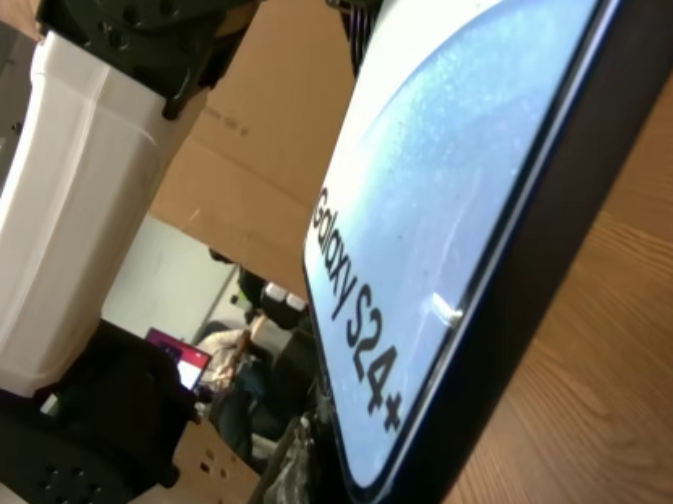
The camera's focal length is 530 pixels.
hey which is further back, point (165,323) or point (298,262)
Answer:
Point (165,323)
Between point (125,307) and point (78,487), which is at greater depth?
Answer:
Point (125,307)
Check whether point (516,443) lies at a greater depth than point (141,262). Answer yes or no.
Answer:
No
What depth would a depth sensor at the camera report for point (21,438)? Report lengths in cm. Round it.
Answer:
Roughly 27 cm
Report the point-to-point distance between point (516,443) and point (298,262). Report lengths in cm. Round it.
Answer:
Roughly 47 cm
